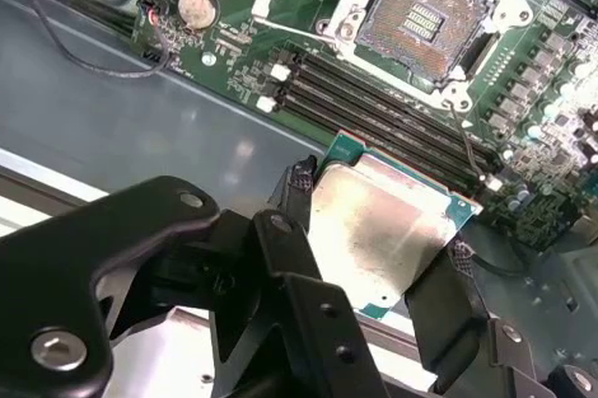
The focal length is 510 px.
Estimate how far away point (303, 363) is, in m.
0.079
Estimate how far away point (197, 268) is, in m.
0.109
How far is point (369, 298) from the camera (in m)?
0.162
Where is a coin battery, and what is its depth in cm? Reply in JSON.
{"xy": [195, 5], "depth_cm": 27.0}
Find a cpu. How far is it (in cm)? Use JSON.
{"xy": [372, 258], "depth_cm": 15.6}
